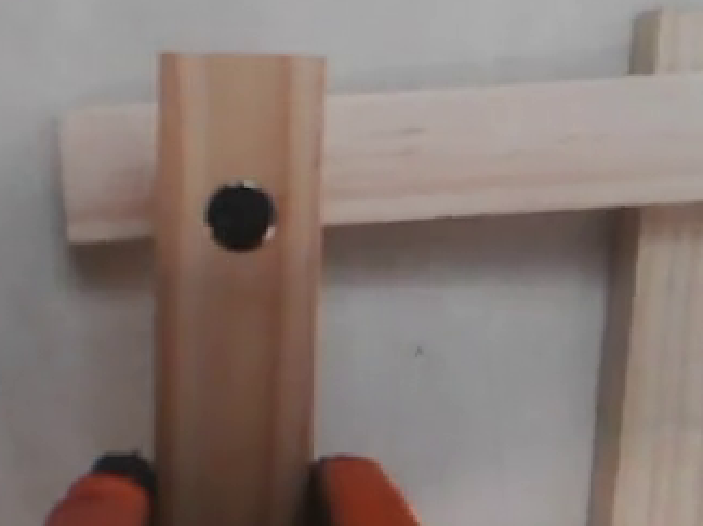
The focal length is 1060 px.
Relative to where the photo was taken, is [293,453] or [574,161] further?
[574,161]

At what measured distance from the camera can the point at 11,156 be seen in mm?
132

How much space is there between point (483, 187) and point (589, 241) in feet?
0.098

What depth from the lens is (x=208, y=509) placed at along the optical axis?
0.342 ft

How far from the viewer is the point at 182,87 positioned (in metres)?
0.099

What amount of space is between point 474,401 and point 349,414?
2.0 cm

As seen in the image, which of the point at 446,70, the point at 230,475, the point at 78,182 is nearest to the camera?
the point at 230,475

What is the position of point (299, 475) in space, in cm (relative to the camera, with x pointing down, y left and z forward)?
(2.1, 0.5, 10.7)

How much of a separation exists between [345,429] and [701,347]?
0.056m

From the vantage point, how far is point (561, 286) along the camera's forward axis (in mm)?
163

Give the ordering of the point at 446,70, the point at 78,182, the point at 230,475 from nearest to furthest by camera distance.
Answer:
the point at 230,475 < the point at 78,182 < the point at 446,70

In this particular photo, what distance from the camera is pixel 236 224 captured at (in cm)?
10.1

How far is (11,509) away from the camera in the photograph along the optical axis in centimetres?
13.8

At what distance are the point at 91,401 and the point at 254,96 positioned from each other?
0.058 m

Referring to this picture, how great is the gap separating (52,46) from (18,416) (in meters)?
0.048

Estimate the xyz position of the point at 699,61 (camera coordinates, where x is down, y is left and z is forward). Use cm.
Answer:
(-2.9, -4.9, 15.8)

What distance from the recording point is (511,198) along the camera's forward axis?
141mm

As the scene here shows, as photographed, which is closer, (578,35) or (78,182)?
(78,182)

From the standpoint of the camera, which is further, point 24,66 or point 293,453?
point 24,66

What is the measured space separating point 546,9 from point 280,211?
0.072 meters

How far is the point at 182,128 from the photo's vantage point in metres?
0.100

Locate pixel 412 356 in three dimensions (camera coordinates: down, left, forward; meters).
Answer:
(0.013, -0.009, 0.155)

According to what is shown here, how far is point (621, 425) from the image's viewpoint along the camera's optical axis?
0.163 meters
